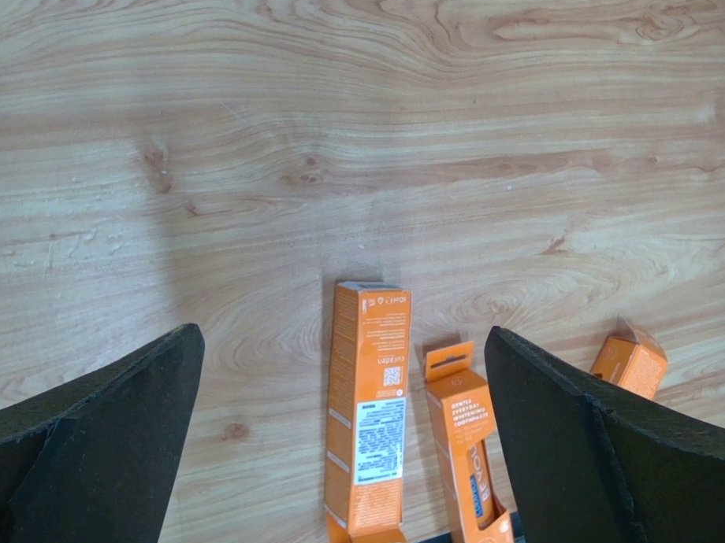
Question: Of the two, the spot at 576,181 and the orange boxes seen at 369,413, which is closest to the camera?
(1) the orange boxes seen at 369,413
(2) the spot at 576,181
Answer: (1) the orange boxes seen at 369,413

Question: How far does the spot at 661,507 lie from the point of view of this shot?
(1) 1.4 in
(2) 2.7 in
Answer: (2) 2.7 in

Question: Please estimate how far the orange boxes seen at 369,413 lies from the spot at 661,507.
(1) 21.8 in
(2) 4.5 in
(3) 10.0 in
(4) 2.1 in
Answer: (3) 10.0 in

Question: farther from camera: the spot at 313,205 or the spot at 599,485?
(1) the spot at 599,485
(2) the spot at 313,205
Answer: (2) the spot at 313,205

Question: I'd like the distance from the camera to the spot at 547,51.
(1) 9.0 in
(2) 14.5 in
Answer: (2) 14.5 in

